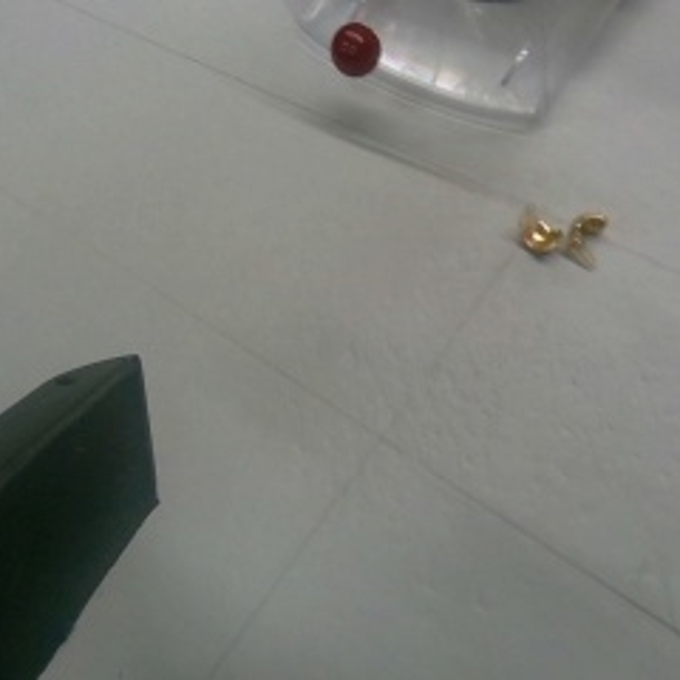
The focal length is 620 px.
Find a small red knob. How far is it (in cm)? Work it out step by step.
Position in the image: (355, 49)
Edge pixels: (332, 49), (381, 49)
Size in the image = 381 - 332 = 49 px
Actual size ≈ 1.6 cm
Distance = focal length × actual size / size in the image = 620 × 1.6 / 49 = 20.2 cm
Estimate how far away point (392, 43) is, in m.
0.250
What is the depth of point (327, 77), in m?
0.246
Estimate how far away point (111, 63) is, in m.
0.268
